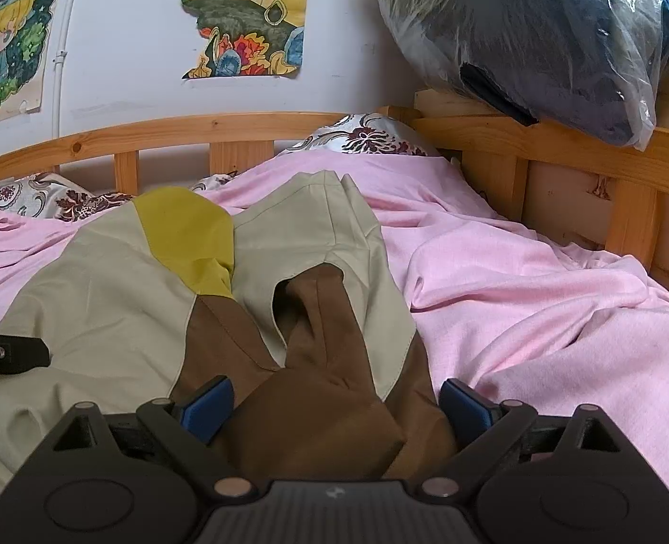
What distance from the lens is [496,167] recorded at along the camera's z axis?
406 mm

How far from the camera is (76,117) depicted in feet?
1.815

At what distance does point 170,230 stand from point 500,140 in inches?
15.06

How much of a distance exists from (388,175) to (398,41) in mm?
259

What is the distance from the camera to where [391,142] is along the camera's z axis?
472 mm

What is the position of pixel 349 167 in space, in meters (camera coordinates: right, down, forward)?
(0.018, -0.126, 0.413)

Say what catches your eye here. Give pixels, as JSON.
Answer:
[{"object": "garment", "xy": [314, 398]}]

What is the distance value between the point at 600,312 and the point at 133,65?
0.818 metres

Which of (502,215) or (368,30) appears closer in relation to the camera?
(502,215)

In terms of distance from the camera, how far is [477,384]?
0.134m

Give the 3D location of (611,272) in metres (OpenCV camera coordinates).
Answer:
(0.163, -0.003, 0.161)

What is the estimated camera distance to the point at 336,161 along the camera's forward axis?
1.400ft

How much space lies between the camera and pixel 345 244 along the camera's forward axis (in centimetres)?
23.3

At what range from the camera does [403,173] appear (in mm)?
416

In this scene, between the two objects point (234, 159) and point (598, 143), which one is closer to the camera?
point (598, 143)

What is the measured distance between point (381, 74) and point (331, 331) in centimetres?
70.1

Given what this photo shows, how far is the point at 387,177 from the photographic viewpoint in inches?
15.90

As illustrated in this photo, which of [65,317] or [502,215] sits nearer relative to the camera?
[65,317]
